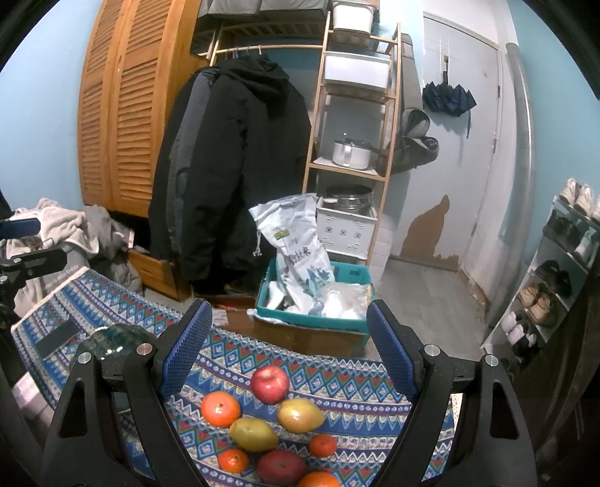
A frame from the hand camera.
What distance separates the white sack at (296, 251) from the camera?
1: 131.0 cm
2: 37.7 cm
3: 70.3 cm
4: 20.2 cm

3

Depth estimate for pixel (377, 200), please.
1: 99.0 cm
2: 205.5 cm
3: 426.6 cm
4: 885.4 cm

1

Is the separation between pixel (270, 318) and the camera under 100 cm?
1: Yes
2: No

1

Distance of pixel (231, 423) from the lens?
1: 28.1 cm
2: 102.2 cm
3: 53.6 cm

1

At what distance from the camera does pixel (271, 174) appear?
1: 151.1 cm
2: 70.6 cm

2

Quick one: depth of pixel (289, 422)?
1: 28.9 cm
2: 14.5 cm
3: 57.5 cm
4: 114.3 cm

1

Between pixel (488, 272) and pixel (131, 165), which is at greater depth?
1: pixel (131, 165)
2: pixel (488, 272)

2

